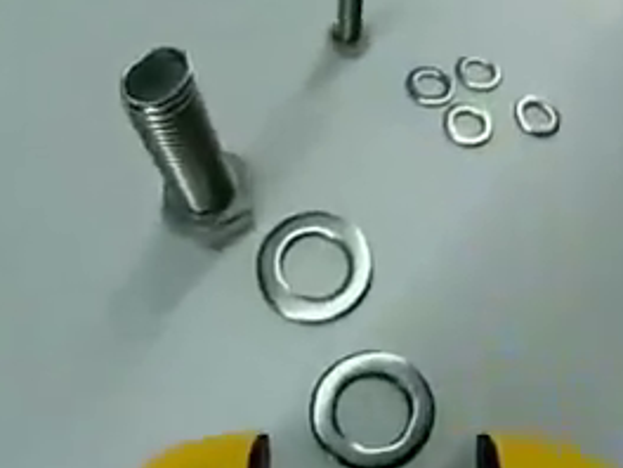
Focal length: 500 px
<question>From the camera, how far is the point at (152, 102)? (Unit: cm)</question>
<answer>roughly 10.5 centimetres</answer>
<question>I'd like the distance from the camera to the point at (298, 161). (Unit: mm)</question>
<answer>roughly 173 millimetres</answer>
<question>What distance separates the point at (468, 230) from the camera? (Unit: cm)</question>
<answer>roughly 16.1 centimetres</answer>
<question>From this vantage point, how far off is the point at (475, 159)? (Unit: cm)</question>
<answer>roughly 17.2 centimetres</answer>
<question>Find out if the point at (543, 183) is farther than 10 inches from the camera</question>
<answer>no</answer>
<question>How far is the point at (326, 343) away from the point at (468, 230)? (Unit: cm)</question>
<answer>roughly 6.0 centimetres</answer>
